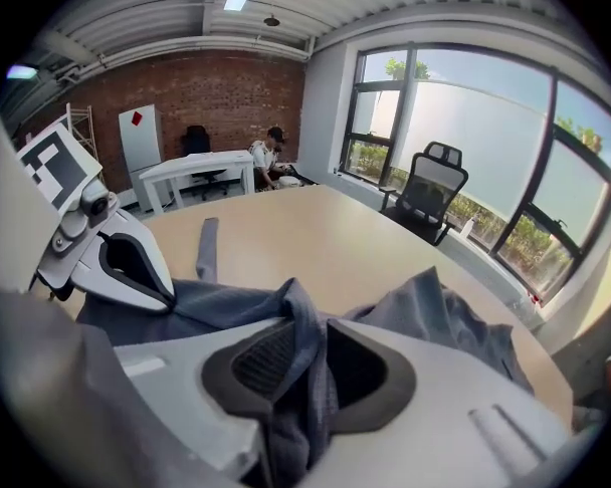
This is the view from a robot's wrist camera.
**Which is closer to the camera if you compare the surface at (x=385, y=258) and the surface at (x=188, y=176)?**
The surface at (x=385, y=258)

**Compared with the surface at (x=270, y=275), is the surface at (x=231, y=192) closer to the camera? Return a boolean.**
False

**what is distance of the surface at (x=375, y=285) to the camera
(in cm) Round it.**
Approximately 19cm

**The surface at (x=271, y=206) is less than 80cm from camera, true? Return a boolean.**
True

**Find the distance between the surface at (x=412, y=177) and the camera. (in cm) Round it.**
Approximately 115cm

